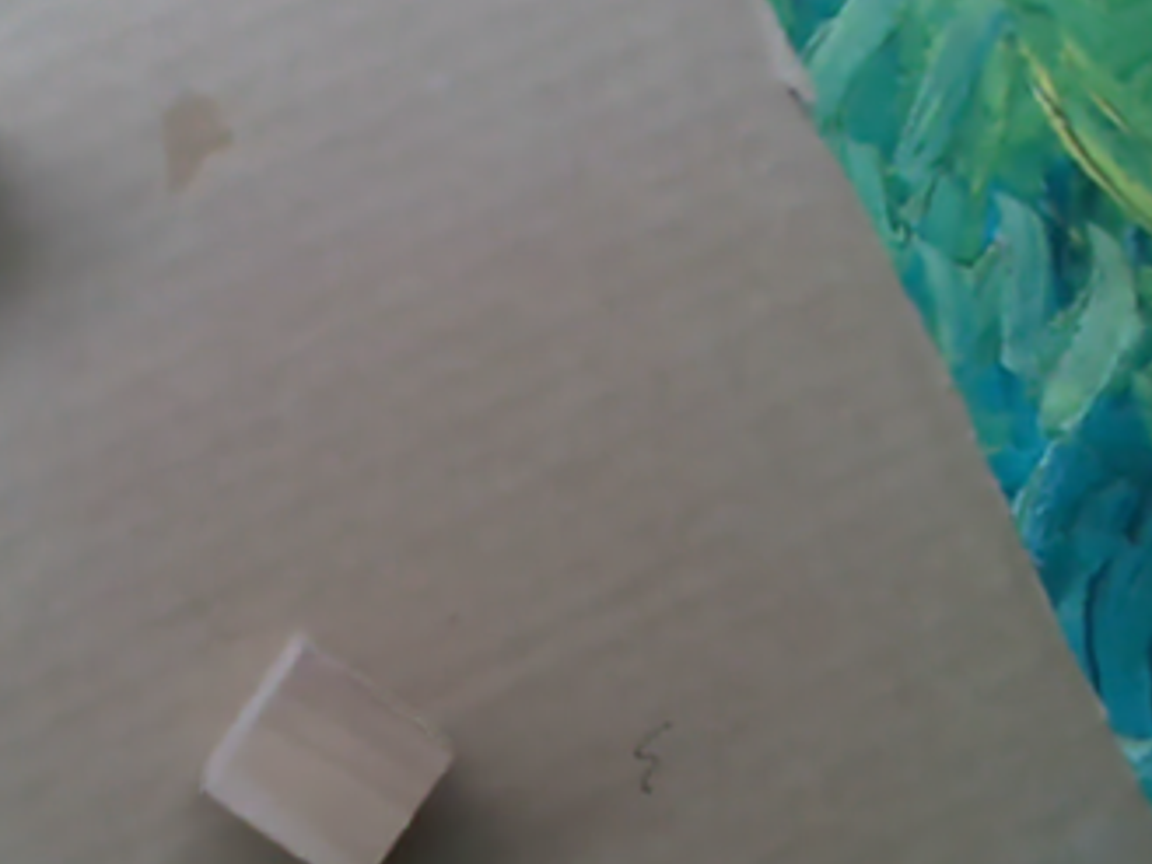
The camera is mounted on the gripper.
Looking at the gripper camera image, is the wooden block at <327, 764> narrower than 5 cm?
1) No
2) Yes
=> 2
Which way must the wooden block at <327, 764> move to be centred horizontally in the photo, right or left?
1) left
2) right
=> 2
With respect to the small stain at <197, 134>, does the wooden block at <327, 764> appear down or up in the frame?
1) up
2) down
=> 2
